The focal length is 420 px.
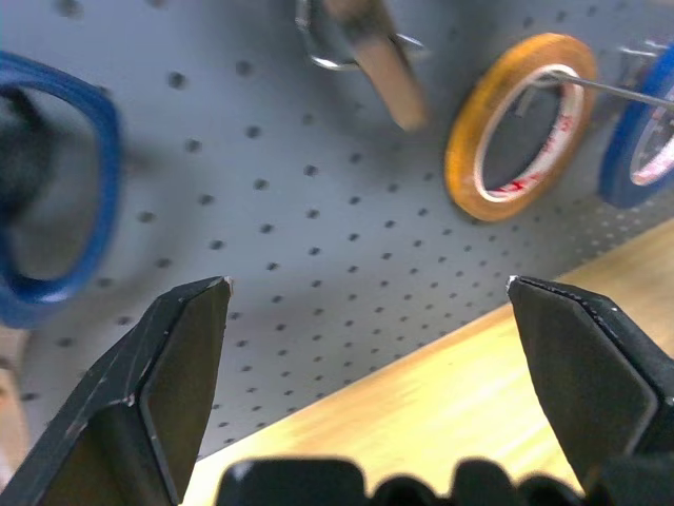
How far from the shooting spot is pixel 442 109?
0.668ft

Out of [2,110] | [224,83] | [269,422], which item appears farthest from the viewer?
[269,422]

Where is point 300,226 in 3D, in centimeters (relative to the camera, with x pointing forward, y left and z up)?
(20.6, 1.8, 1.4)

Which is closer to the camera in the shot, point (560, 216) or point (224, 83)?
point (224, 83)

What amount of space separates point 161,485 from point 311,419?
0.821 feet

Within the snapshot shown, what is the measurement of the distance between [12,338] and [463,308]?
0.972ft

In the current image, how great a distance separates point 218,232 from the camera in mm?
186

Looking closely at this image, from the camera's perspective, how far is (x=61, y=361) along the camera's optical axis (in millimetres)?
185

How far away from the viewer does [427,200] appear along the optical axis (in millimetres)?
240

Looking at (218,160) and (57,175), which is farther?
(218,160)

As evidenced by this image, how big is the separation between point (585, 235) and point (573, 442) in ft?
1.16

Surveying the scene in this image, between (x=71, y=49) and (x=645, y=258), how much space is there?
0.50 m

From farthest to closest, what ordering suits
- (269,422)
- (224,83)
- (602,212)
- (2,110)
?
(602,212) → (269,422) → (224,83) → (2,110)

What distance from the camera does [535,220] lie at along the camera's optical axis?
0.31m

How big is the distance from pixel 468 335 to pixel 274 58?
0.28 m

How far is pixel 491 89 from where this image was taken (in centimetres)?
19.9

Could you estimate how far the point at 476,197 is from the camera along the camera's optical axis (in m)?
0.24

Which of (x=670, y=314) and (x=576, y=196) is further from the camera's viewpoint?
(x=670, y=314)

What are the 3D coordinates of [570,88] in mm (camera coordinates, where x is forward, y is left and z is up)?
(227, -130, 93)

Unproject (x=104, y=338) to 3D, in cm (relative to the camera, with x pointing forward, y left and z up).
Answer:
(18.9, 10.7, -3.9)

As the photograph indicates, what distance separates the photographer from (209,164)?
0.16 meters

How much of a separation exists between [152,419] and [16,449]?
194 mm

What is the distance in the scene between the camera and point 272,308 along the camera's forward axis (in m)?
0.23
